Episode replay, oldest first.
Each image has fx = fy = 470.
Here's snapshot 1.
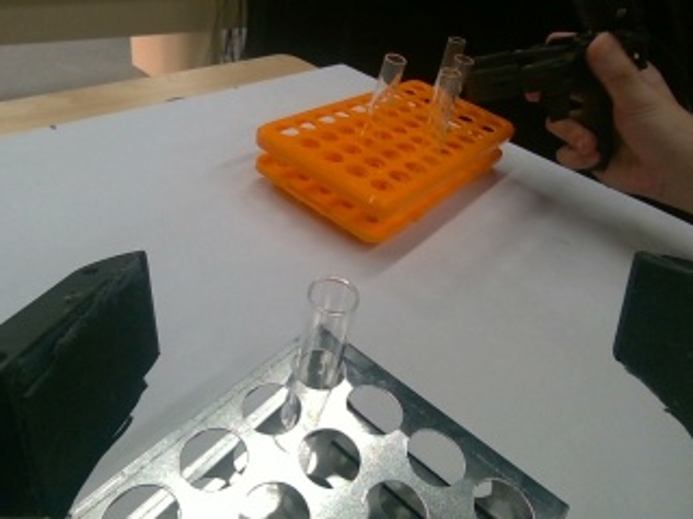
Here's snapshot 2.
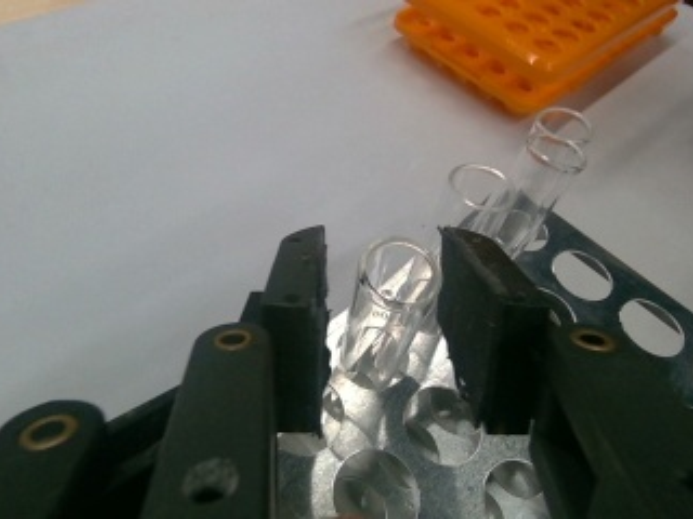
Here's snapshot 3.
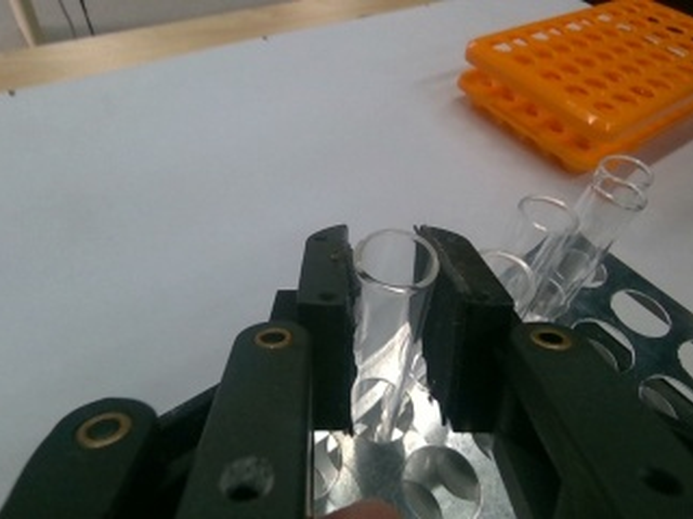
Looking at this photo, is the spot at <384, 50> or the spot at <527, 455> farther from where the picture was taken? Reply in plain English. Between the spot at <384, 50> and the spot at <527, 455>, the one lying at greater depth is the spot at <384, 50>.
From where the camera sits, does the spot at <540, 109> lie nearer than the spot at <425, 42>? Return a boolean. true
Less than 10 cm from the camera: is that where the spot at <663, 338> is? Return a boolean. false
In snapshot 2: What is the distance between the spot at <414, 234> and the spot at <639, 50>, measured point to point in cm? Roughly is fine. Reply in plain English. Measured in 3D, the distance from the spot at <414, 234> to the spot at <639, 50> is 31 cm.
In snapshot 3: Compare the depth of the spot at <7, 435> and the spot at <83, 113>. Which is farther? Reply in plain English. Comparing the spot at <83, 113> and the spot at <7, 435>, the more distant object is the spot at <83, 113>.
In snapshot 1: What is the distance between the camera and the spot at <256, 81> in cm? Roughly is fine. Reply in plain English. The distance from the camera to the spot at <256, 81> is 59 cm.
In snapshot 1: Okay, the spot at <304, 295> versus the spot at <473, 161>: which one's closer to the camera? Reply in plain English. Checking the spot at <304, 295> against the spot at <473, 161>, the one with less depth is the spot at <304, 295>.
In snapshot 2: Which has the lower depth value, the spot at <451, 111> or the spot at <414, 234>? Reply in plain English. Between the spot at <451, 111> and the spot at <414, 234>, the one more in the foreground is the spot at <414, 234>.
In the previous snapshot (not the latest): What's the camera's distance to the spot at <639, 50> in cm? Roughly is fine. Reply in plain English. The camera sees the spot at <639, 50> at a depth of 40 cm.
